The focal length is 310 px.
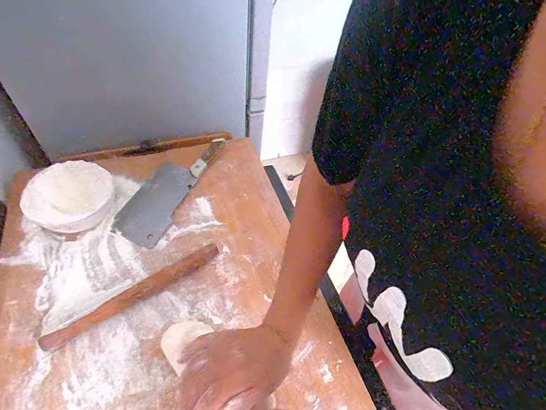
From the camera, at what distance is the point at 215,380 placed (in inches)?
14.20

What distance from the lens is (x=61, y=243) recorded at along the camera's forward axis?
1.858 ft

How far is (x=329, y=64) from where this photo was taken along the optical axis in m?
1.832

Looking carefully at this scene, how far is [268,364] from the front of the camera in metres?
0.370

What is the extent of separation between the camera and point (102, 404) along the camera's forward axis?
0.420 metres

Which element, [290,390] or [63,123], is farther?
[63,123]

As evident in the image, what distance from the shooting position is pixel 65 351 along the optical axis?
0.453 metres

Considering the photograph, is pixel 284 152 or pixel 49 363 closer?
pixel 49 363

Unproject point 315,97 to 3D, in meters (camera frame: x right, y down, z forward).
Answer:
(0.270, -0.678, 1.948)

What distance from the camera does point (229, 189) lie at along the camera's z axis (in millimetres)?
670

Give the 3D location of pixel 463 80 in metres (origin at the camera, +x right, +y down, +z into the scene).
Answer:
(0.147, -0.096, 0.239)

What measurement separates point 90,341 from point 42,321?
0.089 metres

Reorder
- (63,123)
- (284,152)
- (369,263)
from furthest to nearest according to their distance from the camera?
(284,152), (63,123), (369,263)

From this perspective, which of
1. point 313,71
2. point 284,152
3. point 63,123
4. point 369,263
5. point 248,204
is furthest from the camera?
point 284,152

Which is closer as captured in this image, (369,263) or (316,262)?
(369,263)

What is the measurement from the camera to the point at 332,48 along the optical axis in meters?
1.725

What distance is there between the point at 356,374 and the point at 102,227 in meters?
0.511

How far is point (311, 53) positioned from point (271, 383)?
1634 mm

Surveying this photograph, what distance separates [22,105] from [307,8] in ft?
3.937

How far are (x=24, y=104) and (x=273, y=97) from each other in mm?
1211

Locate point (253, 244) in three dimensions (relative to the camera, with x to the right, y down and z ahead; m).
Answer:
(-0.037, 0.075, 0.587)

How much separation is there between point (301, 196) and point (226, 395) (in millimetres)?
250

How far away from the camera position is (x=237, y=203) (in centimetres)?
64.9
